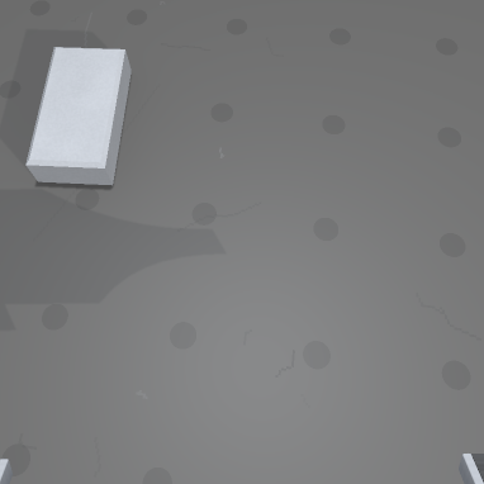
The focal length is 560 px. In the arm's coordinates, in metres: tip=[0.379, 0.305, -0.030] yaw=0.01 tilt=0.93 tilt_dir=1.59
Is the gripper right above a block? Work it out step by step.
Block: pixel (80, 117)
Spot straight below the gripper: (235, 460)
Gap right in the picture ≈ -0.043 m
Gap up in the picture ≈ 0.087 m
Picture right, in the arm's axes = (cos(yaw), sin(yaw)) = (cos(0.01), sin(0.01)) = (1.000, 0.010)
Picture up, in the arm's axes = (-sin(yaw), cos(yaw)) = (-0.010, 1.000)
Move = gap right × picture right + gap up × picture up = -0.043 × (1.000, 0.010) + 0.087 × (-0.010, 1.000) = (-0.044, 0.087) m
New position = tip + move = (0.379, 0.305) + (-0.044, 0.087) = (0.335, 0.392) m
Distance to move = √((-0.044)² + 0.087²) = 0.097 m
Lined up (within 0.02 m)? 0.097 ≥ 0.02, so no
